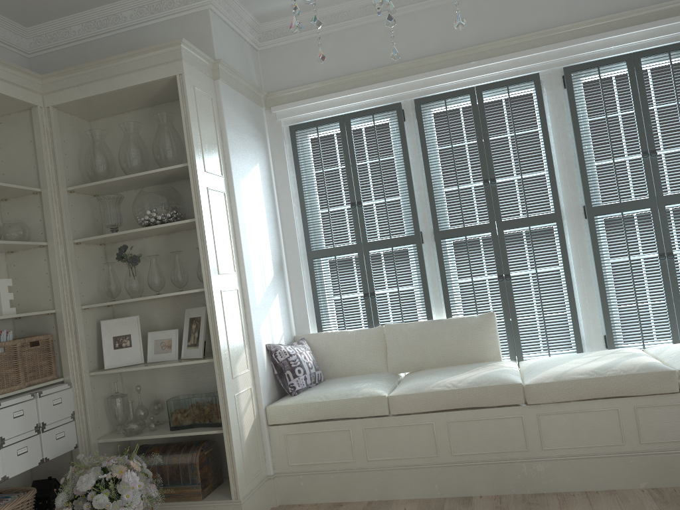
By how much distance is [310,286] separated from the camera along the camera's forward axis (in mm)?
4465

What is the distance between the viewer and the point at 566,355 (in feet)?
12.4

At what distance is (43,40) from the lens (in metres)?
4.06

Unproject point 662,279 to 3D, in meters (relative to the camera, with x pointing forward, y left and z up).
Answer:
(3.81, -2.09, -0.16)

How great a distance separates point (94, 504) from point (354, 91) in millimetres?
3101

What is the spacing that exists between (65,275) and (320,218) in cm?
178

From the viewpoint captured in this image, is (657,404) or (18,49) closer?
(657,404)

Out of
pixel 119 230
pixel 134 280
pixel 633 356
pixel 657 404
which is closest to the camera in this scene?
pixel 657 404

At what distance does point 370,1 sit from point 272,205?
5.40 feet

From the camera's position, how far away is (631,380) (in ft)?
10.3

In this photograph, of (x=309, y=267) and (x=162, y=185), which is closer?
(x=162, y=185)

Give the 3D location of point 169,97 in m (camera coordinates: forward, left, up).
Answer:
(3.74, 1.09, 1.00)

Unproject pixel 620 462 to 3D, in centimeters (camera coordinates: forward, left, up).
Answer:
(318, -151, -112)

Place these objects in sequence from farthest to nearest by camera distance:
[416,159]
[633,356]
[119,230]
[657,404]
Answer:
[416,159]
[119,230]
[633,356]
[657,404]

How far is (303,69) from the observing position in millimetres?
4459

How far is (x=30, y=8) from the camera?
380 cm

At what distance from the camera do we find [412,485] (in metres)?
3.46

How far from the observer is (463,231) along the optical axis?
413cm

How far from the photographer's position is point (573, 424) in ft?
10.6

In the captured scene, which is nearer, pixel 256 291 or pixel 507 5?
pixel 256 291

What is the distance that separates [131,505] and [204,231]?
1461 millimetres

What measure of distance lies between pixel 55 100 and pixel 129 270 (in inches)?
44.3

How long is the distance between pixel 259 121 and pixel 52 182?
1.50 meters
